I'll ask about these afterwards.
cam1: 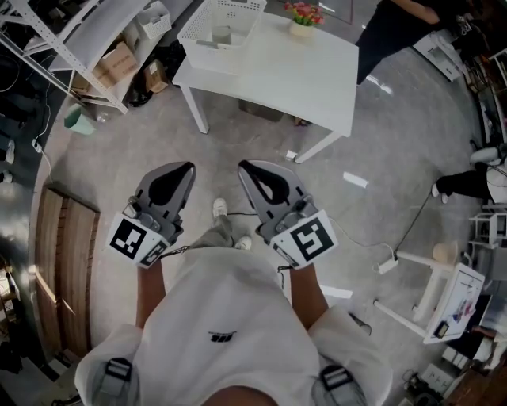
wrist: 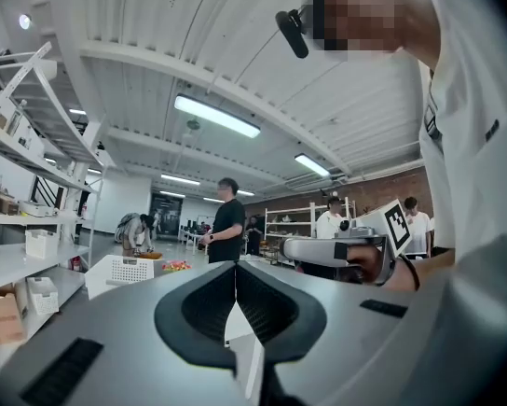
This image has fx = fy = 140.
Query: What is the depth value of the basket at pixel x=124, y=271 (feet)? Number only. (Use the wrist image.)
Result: 2
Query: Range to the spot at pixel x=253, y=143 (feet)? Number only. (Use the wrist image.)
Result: 10
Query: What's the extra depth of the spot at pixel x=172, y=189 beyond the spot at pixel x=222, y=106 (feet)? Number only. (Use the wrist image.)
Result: 10
